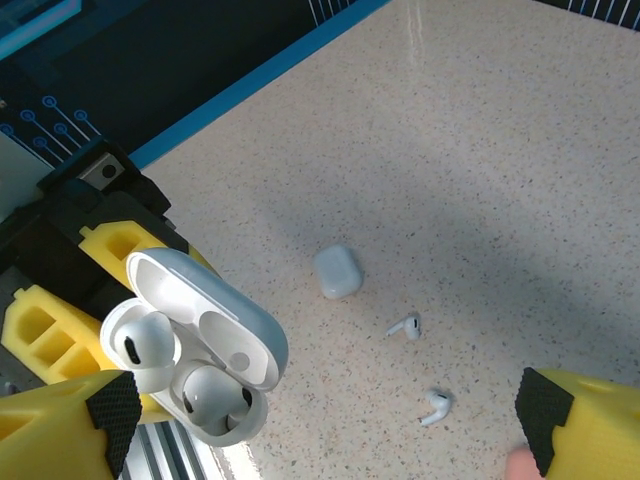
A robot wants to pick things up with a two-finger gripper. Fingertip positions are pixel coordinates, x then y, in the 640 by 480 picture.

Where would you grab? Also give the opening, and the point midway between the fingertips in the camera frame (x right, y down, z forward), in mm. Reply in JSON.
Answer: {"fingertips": [[392, 331], [429, 325]], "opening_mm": 35, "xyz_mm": [86, 82, 376]}

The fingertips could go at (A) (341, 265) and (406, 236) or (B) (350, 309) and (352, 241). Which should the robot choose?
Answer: B

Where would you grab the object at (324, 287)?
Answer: [[311, 287], [366, 262]]

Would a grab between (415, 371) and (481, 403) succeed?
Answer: No

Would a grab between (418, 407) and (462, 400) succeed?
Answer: Yes

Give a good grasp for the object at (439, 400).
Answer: [[417, 404], [463, 402]]

